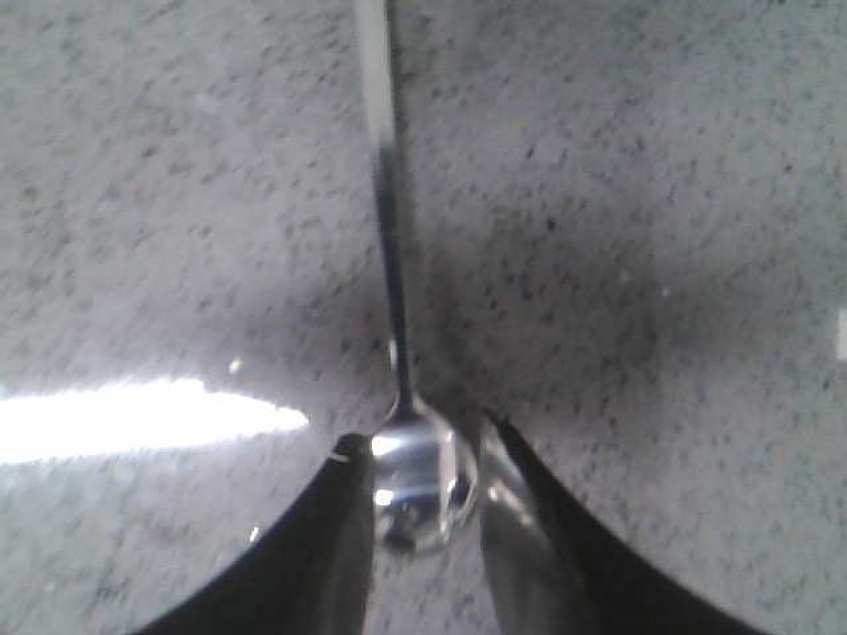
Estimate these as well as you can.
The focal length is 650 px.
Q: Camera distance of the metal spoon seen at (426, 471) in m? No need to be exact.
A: 0.18 m, roughly.
